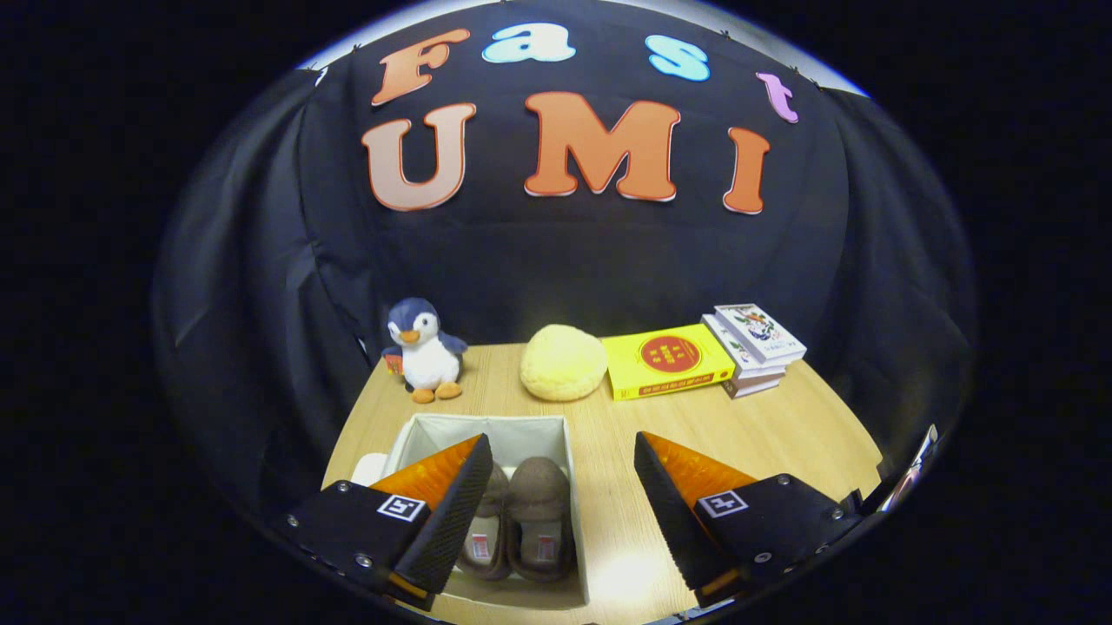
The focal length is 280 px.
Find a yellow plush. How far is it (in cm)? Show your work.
Pixel: (565, 352)
Opposite edges: (526, 346), (599, 383)
Span in pixels = sqrt((599 - 526)**2 + (383 - 346)**2) = 82 px
Actual span ~ 15.4 cm
Depth = focal length * actual span / span in pixels = 280 * 15.4 / 82 = 52.6 cm
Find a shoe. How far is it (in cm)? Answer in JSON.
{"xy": [484, 528], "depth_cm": 27.6}
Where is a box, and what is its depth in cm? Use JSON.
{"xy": [526, 437], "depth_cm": 31.8}
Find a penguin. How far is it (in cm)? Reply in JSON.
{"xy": [430, 350], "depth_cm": 49.3}
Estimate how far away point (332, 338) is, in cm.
66.9
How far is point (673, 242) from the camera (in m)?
0.663
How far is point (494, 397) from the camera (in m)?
0.536
